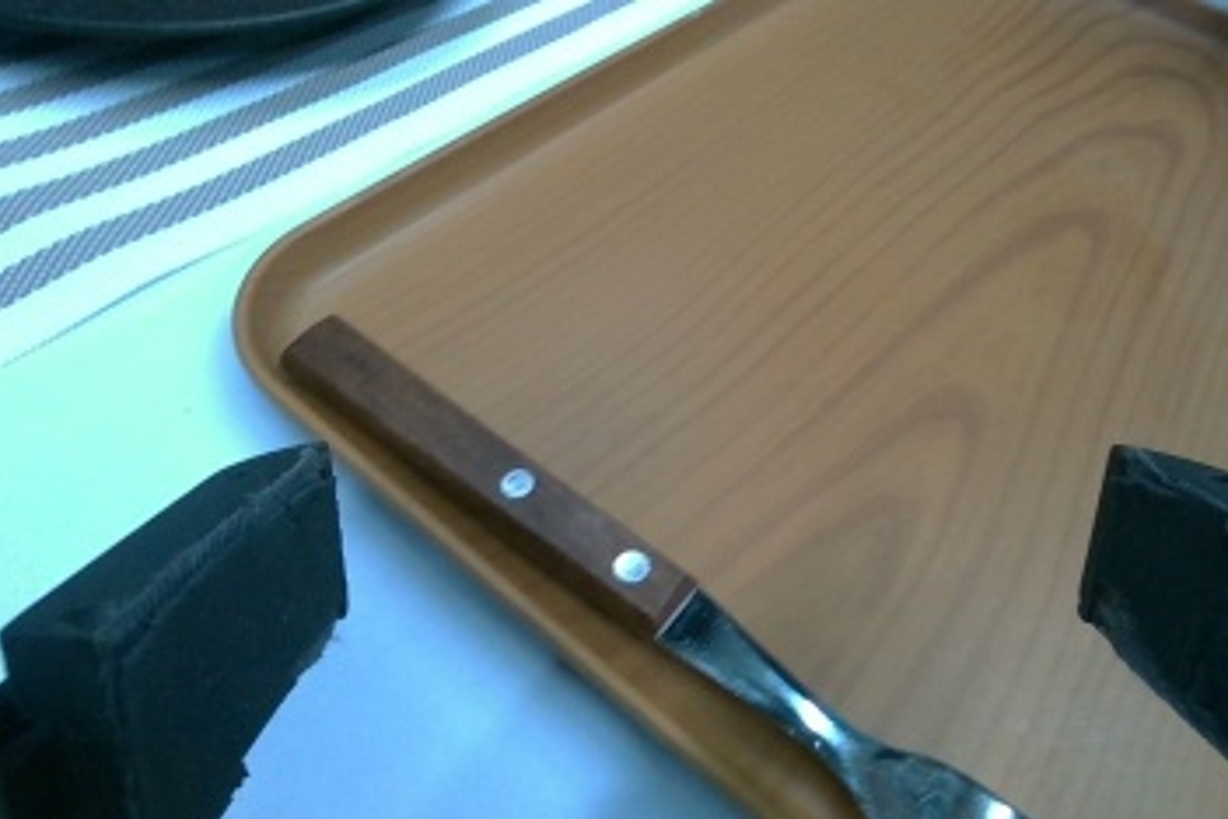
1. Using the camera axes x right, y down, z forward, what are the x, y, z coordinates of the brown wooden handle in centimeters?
(-3.1, 1.0, 14.5)
